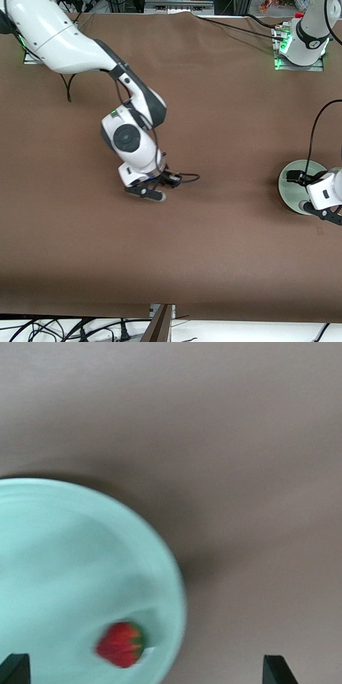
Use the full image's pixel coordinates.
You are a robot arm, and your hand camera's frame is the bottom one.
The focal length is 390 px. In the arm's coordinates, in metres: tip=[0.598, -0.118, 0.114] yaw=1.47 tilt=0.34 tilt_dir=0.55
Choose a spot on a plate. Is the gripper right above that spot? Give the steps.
Plate: at (37, 562)
Where the gripper would land: (122, 551)
Error right in the picture ≈ -0.056 m
Error up in the picture ≈ -0.004 m
Picture right, in the arm's axes = (cos(yaw), sin(yaw)) = (cos(1.47), sin(1.47)) = (0.101, 0.995)
Picture up, in the arm's axes = (-sin(yaw), cos(yaw)) = (-0.995, 0.101)
Move = error right × picture right + error up × picture up = -0.056 × (0.101, 0.995) + (-0.004) × (-0.995, 0.101) = (-0.002, -0.056) m
New position = tip + move = (0.598, -0.118) + (-0.002, -0.056) = (0.596, -0.174) m
Length of the move = √((-0.002)² + (-0.056)²) = 0.056 m
Lined up (within 0.02 m)? 0.056 ≥ 0.02, so no
